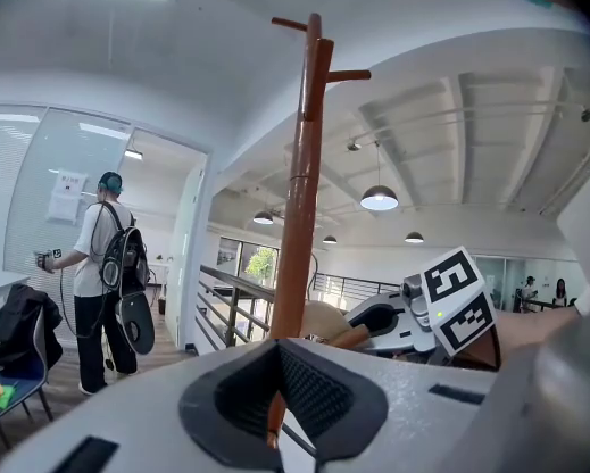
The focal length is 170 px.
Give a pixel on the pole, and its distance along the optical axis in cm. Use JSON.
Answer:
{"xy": [299, 193], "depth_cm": 17.4}

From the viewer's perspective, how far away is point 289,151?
3.42 metres

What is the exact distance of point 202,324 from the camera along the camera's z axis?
73.33 inches

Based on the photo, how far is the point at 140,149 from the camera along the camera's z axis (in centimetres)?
280.9

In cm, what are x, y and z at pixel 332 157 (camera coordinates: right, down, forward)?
(88.0, -182.1, 382.9)

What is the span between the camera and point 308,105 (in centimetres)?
18.3

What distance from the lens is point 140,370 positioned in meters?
0.94

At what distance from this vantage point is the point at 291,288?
0.16 m

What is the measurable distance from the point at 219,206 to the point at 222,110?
3.23 m

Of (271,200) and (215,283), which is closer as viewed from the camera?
(215,283)

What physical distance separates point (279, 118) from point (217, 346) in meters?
2.28

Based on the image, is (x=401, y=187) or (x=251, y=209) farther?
(x=251, y=209)

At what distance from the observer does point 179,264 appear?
1.84m

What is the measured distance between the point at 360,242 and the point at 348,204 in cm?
157.2

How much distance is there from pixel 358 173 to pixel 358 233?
8.866 ft

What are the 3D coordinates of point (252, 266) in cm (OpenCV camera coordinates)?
(-156.4, 112.0, 619.0)

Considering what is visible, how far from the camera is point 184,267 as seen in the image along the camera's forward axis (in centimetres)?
164.5

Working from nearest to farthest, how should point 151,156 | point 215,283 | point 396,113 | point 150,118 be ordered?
point 150,118
point 396,113
point 151,156
point 215,283
